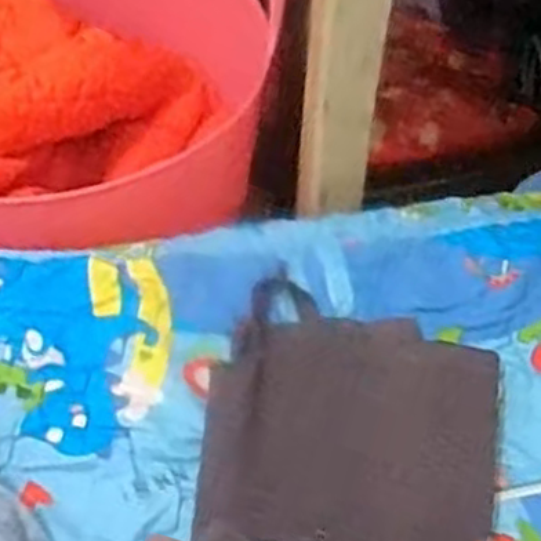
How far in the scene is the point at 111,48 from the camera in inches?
37.25

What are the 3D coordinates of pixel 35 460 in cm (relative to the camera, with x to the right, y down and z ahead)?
(-15.9, 12.9, 63.5)

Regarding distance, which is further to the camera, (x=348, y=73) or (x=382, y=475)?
(x=348, y=73)

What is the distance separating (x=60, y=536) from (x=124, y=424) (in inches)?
3.64

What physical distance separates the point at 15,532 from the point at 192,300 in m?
0.23

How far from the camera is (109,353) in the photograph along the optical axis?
70.0cm

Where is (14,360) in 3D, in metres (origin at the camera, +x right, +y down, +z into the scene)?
(-0.186, 0.067, 0.690)

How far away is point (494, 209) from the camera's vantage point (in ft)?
2.67

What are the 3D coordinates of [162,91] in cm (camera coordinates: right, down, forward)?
(-11.1, -18.2, 100.1)

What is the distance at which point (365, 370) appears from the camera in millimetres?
678

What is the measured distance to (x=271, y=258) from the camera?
756mm

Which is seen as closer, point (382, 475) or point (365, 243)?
point (382, 475)

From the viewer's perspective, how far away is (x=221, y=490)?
2.043 ft

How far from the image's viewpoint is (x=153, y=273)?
746mm

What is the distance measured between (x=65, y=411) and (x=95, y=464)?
0.05 meters

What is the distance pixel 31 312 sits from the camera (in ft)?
2.33

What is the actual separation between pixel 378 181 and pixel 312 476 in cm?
51.1

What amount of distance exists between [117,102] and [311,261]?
0.32m

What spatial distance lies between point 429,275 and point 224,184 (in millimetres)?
274

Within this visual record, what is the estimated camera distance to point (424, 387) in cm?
66.8
